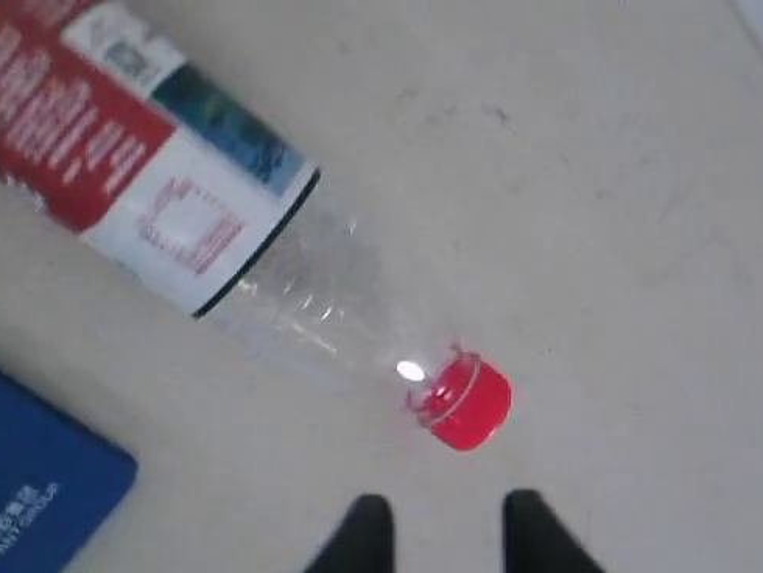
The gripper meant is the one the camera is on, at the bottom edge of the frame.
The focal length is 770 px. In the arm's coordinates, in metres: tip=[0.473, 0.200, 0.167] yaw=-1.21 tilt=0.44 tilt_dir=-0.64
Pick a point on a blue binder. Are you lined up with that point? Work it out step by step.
Blue binder: at (42, 481)
Going straight down, the gripper lands at: (274, 376)
Error right in the picture ≈ -0.073 m
Error up in the picture ≈ -0.030 m
Picture right, in the arm's axes = (cos(yaw), sin(yaw)) = (cos(-1.21), sin(-1.21)) = (0.353, -0.936)
Picture up, in the arm's axes = (-sin(yaw), cos(yaw)) = (0.936, 0.353)
Move = error right × picture right + error up × picture up = -0.073 × (0.353, -0.936) + (-0.030) × (0.936, 0.353) = (-0.054, 0.058) m
Goal = tip + move = (0.473, 0.200) + (-0.054, 0.058) = (0.419, 0.258) m
Length of the move = √((-0.054)² + 0.058²) = 0.079 m
Lined up (within 0.02 m)? 0.079 ≥ 0.02, so no
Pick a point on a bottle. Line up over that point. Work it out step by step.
Bottle: at (298, 276)
Going straight down, the gripper lands at: (274, 376)
Error right in the picture ≈ 0.009 m
Error up in the picture ≈ 0.036 m
Picture right, in the arm's axes = (cos(yaw), sin(yaw)) = (cos(-1.21), sin(-1.21)) = (0.353, -0.936)
Picture up, in the arm's axes = (-sin(yaw), cos(yaw)) = (0.936, 0.353)
Move = error right × picture right + error up × picture up = 0.009 × (0.353, -0.936) + 0.036 × (0.936, 0.353) = (0.037, 0.004) m
Goal = tip + move = (0.473, 0.200) + (0.037, 0.004) = (0.510, 0.204) m
Length of the move = √(0.037² + 0.004²) = 0.037 m
Lined up before the move (within 0.02 m)? 0.037 ≥ 0.02, so no
